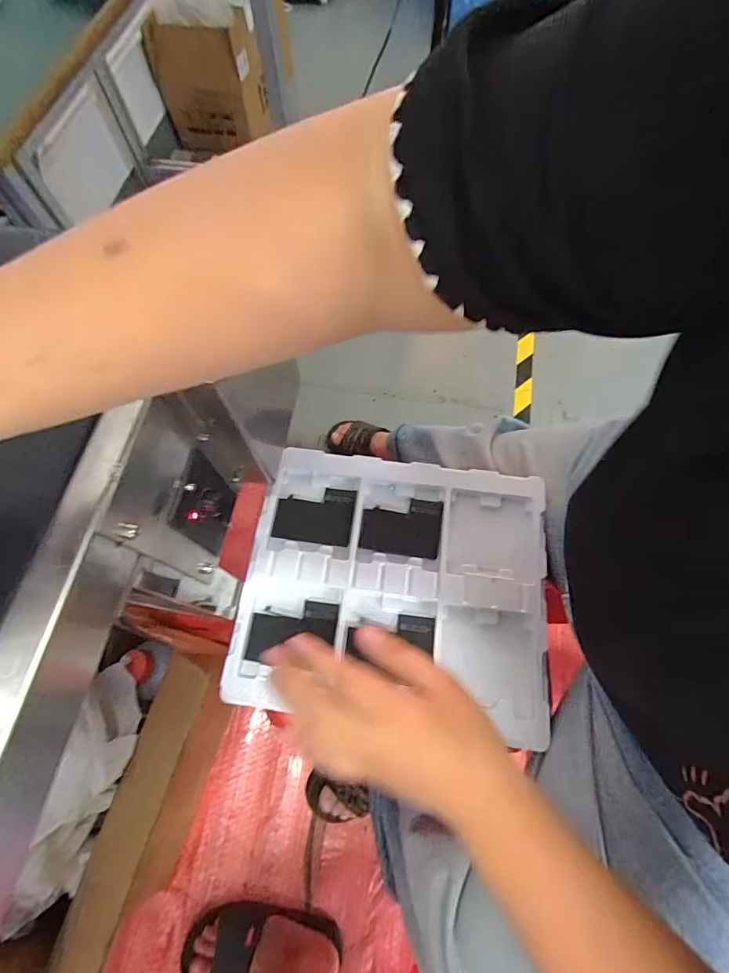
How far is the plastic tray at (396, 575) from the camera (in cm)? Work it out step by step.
Opposite edges: (233, 623), (547, 623)
Actual span ~ 34.1 cm
Apparent span = 547 - 233 = 314 px
Focal length ~ 440 px
Distance from the camera = focal length * actual span / apparent span = 440 * 34.1 / 314 = 47.8 cm
